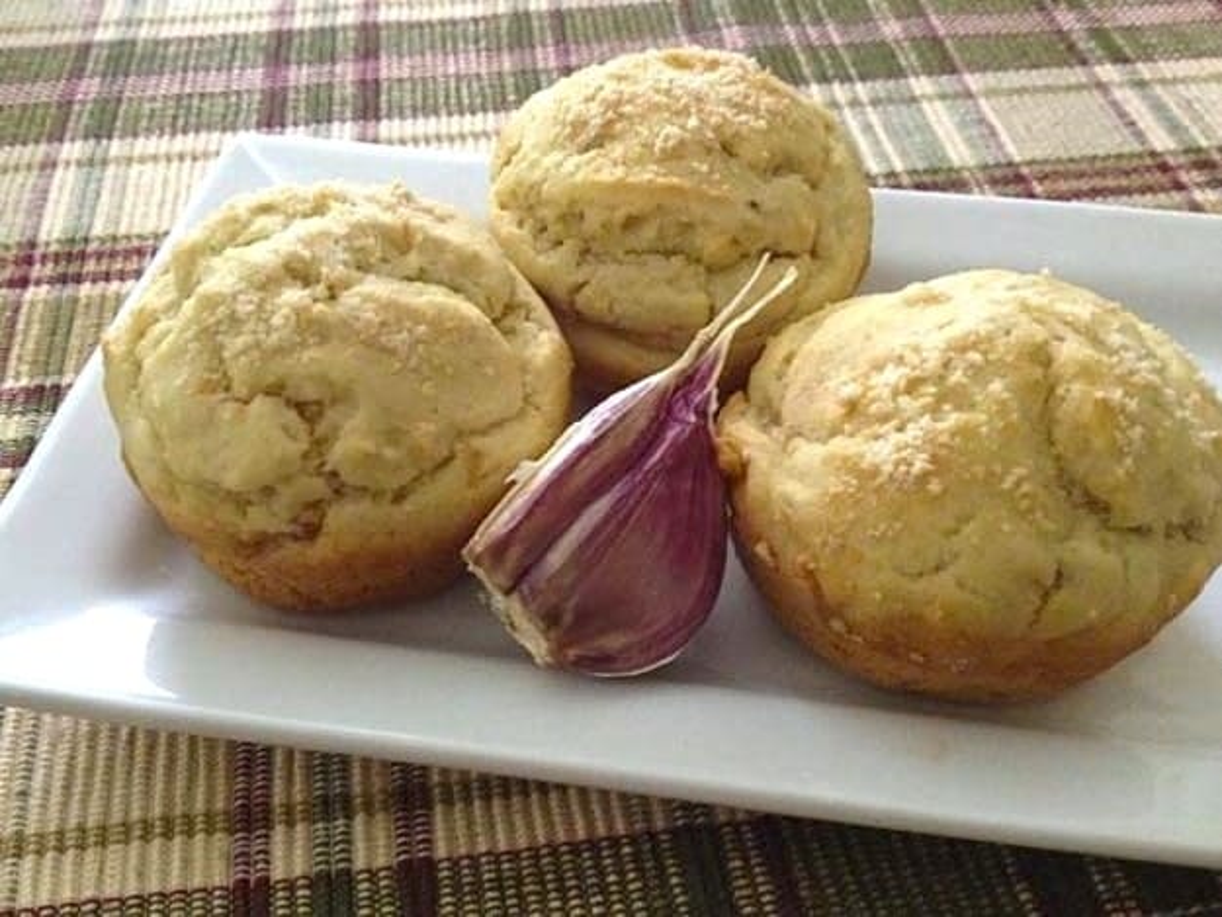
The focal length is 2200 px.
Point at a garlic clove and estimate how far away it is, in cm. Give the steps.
Location: (620, 521)
Endpoints: (542, 661), (765, 259)
Span in the image = sqrt((765 - 542)^2 + (661 - 259)^2) = 460 px
Real span ≈ 6.1 cm
Depth = focal length * real span / span in the image = 2200 * 6.1 / 460 = 29.2 cm
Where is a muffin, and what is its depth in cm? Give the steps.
Location: (335, 390)
Endpoints: (124, 444), (558, 331)
Span in the image = sqrt((558 - 124)^2 + (444 - 331)^2) = 448 px
Real span ≈ 6.1 cm
Depth = focal length * real span / span in the image = 2200 * 6.1 / 448 = 30.0 cm
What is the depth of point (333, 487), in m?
0.30
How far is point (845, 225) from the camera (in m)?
0.34
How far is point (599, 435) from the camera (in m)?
0.29
